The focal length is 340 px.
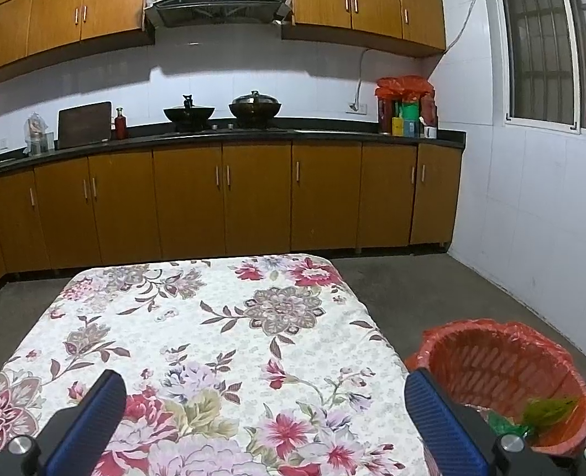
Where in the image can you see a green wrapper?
[551,408]

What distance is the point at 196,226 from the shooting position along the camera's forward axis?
1.850 metres

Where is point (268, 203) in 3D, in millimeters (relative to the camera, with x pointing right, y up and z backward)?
(-133, 194, -1905)

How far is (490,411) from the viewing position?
450 millimetres

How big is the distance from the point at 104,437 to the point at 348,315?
1.498 feet

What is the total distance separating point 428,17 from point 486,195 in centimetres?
132.8

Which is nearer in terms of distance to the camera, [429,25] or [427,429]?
[427,429]

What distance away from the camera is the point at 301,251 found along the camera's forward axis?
6.843ft

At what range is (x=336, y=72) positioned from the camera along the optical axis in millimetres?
2289

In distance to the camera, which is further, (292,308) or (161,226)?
(161,226)

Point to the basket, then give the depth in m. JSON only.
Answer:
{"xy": [479, 356], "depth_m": 0.481}

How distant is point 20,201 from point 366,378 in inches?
83.09

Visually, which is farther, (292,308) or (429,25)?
(429,25)

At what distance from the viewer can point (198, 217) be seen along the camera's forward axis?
6.025 feet

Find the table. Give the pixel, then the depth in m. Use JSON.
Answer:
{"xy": [214, 339], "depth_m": 0.442}

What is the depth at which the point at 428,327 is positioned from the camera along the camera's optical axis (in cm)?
139.3

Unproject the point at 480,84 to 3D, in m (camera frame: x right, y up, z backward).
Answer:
(1.201, 1.008, -1.775)

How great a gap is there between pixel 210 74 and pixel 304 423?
2315 mm

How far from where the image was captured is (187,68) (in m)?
2.066

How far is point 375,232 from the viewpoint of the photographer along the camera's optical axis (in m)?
2.100
